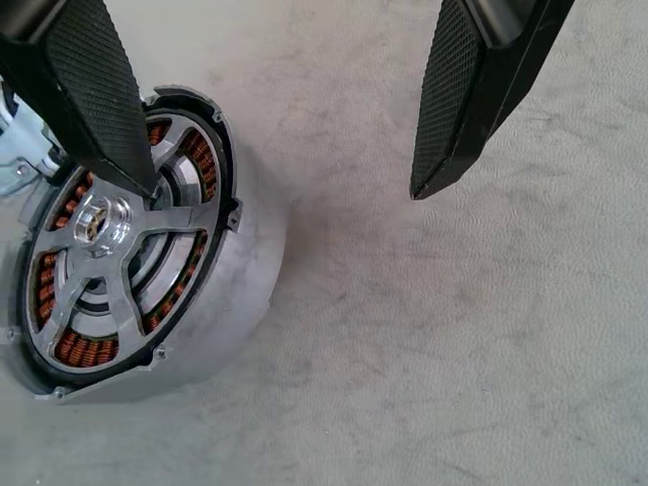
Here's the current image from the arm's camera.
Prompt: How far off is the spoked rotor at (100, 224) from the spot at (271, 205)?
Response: ~5.3 centimeters

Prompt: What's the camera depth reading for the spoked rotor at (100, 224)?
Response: Its depth is about 11.9 centimeters.

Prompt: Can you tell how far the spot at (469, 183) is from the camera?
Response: About 11.1 centimeters.

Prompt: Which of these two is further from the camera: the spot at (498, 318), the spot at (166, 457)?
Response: It would be the spot at (166, 457).

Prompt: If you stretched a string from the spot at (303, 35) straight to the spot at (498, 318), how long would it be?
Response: It comes to 13.0 centimeters.

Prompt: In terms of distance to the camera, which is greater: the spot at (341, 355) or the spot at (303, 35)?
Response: That's the spot at (303, 35).

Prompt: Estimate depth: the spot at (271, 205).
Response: Maybe 11.3 centimeters.

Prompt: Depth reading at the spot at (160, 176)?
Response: About 12.2 centimeters.

